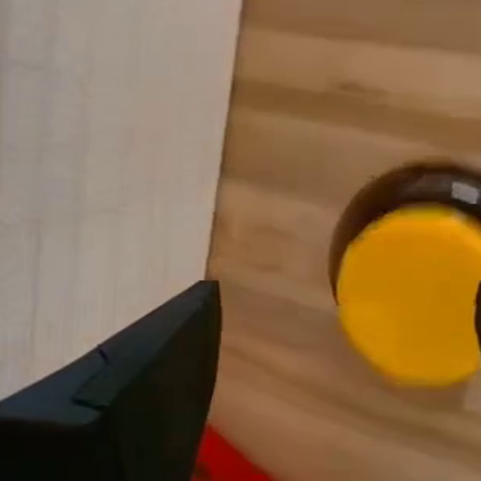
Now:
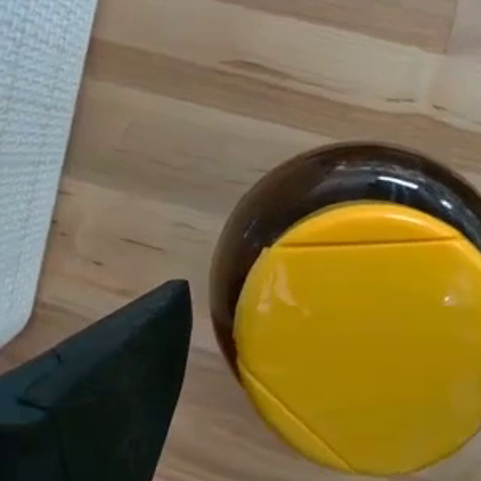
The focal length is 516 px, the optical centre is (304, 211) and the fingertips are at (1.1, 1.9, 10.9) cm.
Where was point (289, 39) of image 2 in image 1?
[384, 64]
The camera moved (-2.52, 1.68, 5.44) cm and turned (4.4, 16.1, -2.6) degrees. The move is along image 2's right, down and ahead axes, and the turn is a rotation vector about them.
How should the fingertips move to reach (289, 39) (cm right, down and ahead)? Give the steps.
Same point in image 1: (384, 64)
Lens distortion: small
Without the rotation = (384, 64) rotated by (-4.4, -16.1, 2.6) degrees = (243, 107)
Shift in y = 107 - 39 = 68 px
Pixels from centre = 107 - 211 = -104 px
Depth = (focal length * move down - pixels from centre * move ahead) / shift = (516 * 1.68 - (-104) * 5.44) / 68 = (866.88 - (-565.76)) / 68 = 1432.64 / 68 = 21.1 cm
Right of the camera = (x - centre x) * depth / focal length = (289 - 304) * 21.1 / 516 = -0.6 cm
Down from the camera = (y - centre y) * depth / focal length = (39 - 211) * 21.1 / 516 = -7.0 cm
From the fingertips = (right, down, depth) - fingertips = (-0.6, -7.0, 21.1) - (1.1, 1.9, 10.9) = (-1.7, -8.9, 10.2) cm
Would the fingertips close on that exact spot? no
